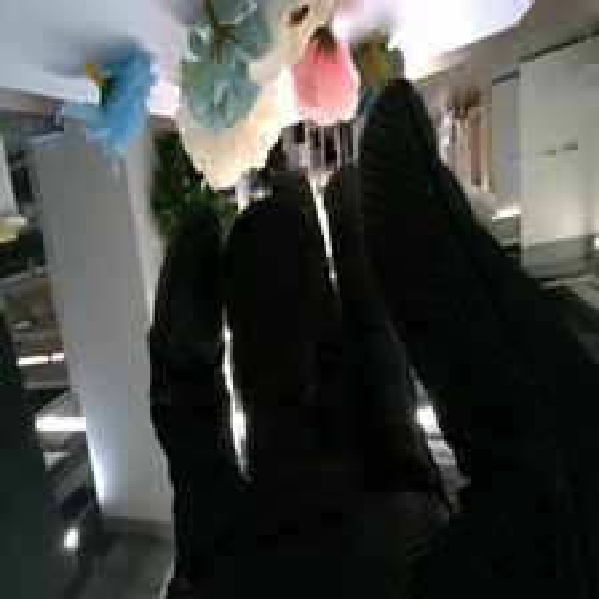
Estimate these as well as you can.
| estimated depth of the teal flower seen at x=223, y=86 | 14.4 centimetres. |
| depth to the spot at pixel x=209, y=153 | 19.9 centimetres. |
| viewer distance to the spot at pixel x=209, y=28 | 15.4 centimetres. |
